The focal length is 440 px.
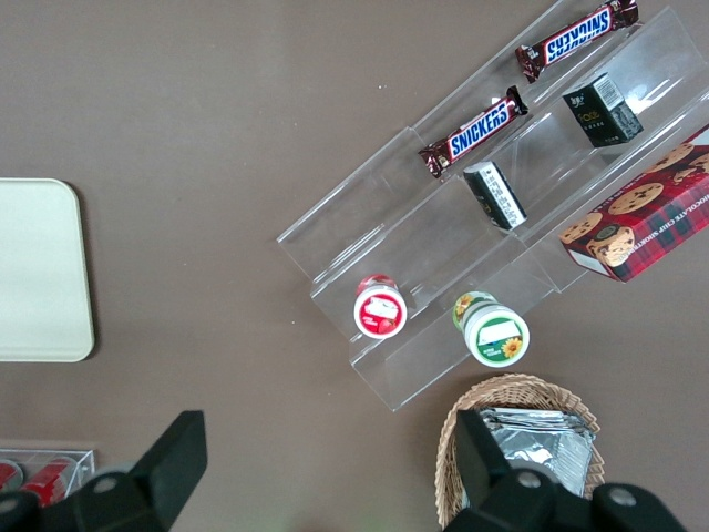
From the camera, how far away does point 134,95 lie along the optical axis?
21.98 inches

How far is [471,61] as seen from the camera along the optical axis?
556 millimetres

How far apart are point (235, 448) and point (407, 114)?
53.6cm

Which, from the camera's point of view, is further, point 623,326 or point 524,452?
point 623,326

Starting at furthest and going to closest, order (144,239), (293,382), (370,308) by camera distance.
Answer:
(293,382)
(144,239)
(370,308)

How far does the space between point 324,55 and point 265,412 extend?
498 millimetres

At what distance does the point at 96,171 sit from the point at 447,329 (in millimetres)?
504

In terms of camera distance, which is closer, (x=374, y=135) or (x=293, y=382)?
(x=374, y=135)

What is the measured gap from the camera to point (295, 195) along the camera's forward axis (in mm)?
586

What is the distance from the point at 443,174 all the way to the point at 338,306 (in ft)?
0.727

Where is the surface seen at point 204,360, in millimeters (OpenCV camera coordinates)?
(-225, 140, 630)

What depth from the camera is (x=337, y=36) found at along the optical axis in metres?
0.546

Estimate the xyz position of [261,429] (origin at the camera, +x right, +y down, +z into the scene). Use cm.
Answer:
(-14.7, 24.7, 65.1)

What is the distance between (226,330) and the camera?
622 millimetres

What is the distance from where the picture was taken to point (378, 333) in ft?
1.327

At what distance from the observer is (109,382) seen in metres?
0.638

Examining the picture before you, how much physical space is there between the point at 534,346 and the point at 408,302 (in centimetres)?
20.3

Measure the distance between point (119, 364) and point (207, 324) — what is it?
0.469ft

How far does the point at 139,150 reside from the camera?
57.2 cm

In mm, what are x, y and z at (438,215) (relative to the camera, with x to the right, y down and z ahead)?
(104, -64, 596)

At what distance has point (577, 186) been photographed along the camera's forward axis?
0.566 m

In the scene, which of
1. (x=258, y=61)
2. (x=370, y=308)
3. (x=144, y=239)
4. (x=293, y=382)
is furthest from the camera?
(x=293, y=382)

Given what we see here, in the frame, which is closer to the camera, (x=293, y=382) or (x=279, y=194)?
(x=279, y=194)
